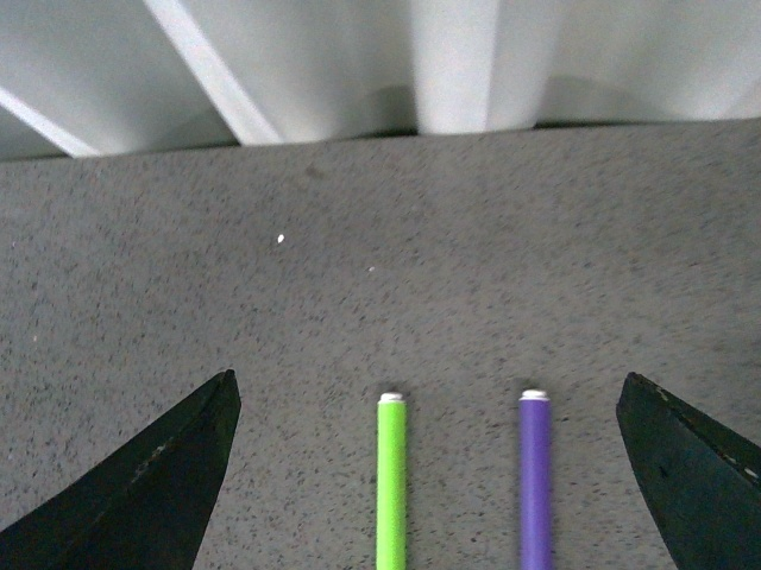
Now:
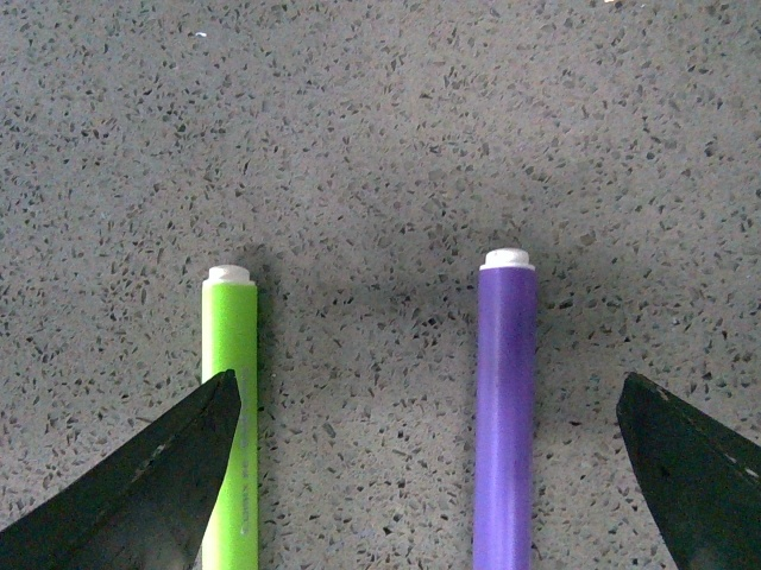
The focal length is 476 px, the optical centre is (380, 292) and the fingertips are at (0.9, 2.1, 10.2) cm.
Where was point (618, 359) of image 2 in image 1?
[595, 449]
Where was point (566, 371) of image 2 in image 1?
[567, 455]
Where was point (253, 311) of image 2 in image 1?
[404, 417]
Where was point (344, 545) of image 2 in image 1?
[449, 548]
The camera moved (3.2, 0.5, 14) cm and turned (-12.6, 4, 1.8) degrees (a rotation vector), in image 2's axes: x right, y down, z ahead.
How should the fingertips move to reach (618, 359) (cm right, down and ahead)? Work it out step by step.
Same point in image 1: (595, 449)
Lens distortion: small
With the camera's turn undone = (595, 449) rotated by (12.6, -4, -1.8) degrees = (551, 331)
Parallax in x = 551 − 618 = -67 px
Pixels from centre = 551 − 380 = 171 px
Depth = (focal length × move right − pixels from centre × move ahead) ÷ parallax = (476 × 3.2 − 171 × 14) ÷ (-67) = (1523.2 − 2394) ÷ (-67) = -870.8 ÷ (-67) = 13.0 cm
Right of the camera = (x − centre x) × depth ÷ focal length = (618 − 380) × 13.0 ÷ 476 = 6.5 cm
Down from the camera = (y − centre y) × depth ÷ focal length = (359 − 292) × 13.0 ÷ 476 = 1.8 cm
Offset = (right, down, depth) − fingertips = (6.5, 1.8, 13.0) − (0.9, 2.1, 10.2) = (5.6, -0.3, 2.8) cm
Between the fingers? no
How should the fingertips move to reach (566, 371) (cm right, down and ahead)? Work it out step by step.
Same point in image 1: (567, 455)
Lens distortion: small
With the camera's turn undone = (567, 455) rotated by (12.6, -4, -1.8) degrees = (525, 337)
Parallax in x = 525 − 566 = -41 px
Pixels from centre = 525 − 380 = 145 px
Depth = (focal length × move right − pixels from centre × move ahead) ÷ parallax = (476 × 3.2 − 145 × 14) ÷ (-41) = (1523.2 − 2030) ÷ (-41) = -506.8 ÷ (-41) = 12.4 cm
Right of the camera = (x − centre x) × depth ÷ focal length = (566 − 380) × 12.4 ÷ 476 = 4.8 cm
Down from the camera = (y − centre y) × depth ÷ focal length = (371 − 292) × 12.4 ÷ 476 = 2.1 cm
Offset = (right, down, depth) − fingertips = (4.8, 2.1, 12.4) − (0.9, 2.1, 10.2) = (3.9, 0.0, 2.2) cm
Between the fingers? no
